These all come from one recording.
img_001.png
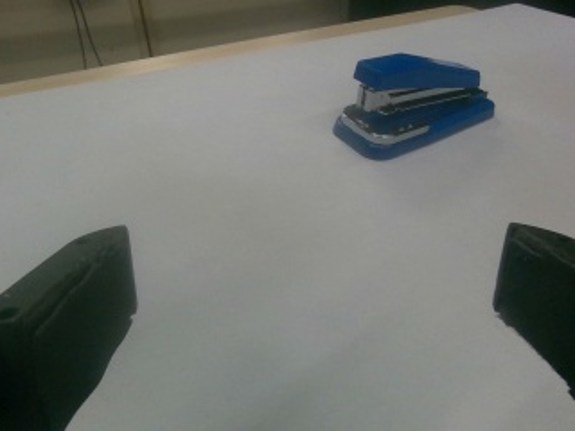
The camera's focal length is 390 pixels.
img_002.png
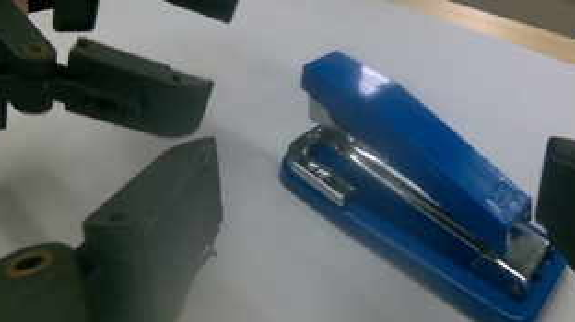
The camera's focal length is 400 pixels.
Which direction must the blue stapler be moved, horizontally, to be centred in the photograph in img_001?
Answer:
left
